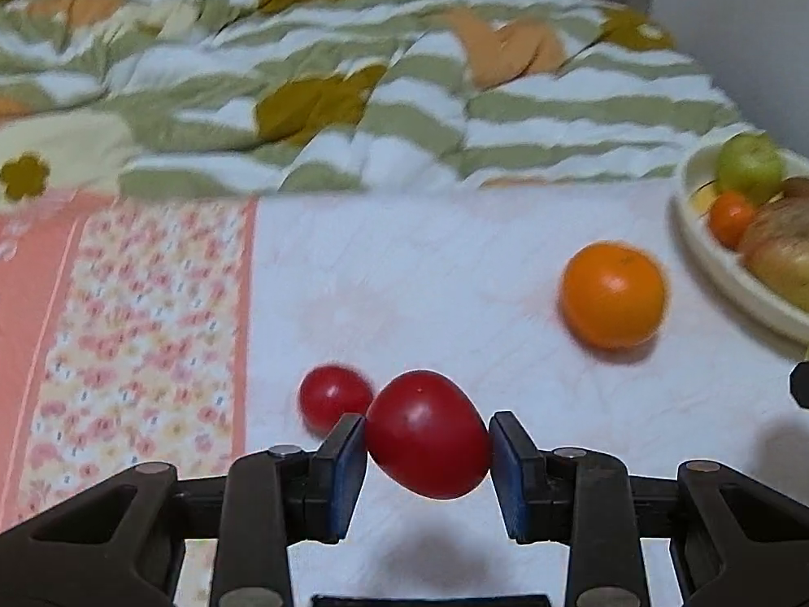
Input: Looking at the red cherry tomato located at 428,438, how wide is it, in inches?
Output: 1.3in
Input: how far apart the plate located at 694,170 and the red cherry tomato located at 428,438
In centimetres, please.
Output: 33.9cm
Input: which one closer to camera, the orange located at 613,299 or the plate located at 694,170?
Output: the orange
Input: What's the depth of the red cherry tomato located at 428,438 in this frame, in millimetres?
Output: 140mm
